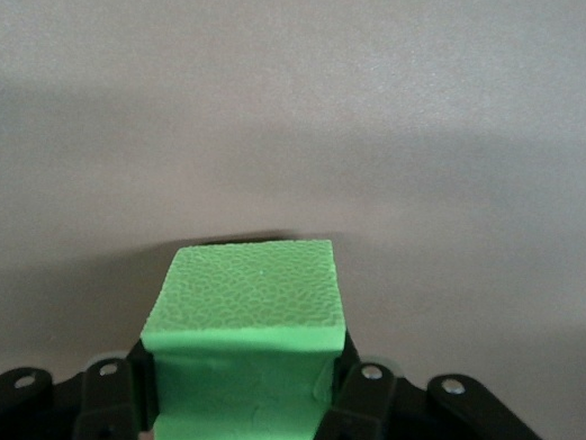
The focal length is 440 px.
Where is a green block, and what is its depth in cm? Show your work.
Position in the image: (243, 332)
Opposite edges: (143, 343), (343, 343)
Size in the image = 343 - 143 = 200 px
Physical size ~ 5.7 cm
Depth = focal length * physical size / size in the image = 440 * 5.7 / 200 = 12.5 cm
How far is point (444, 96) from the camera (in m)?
0.193
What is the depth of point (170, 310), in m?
0.131
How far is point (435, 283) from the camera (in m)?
0.210
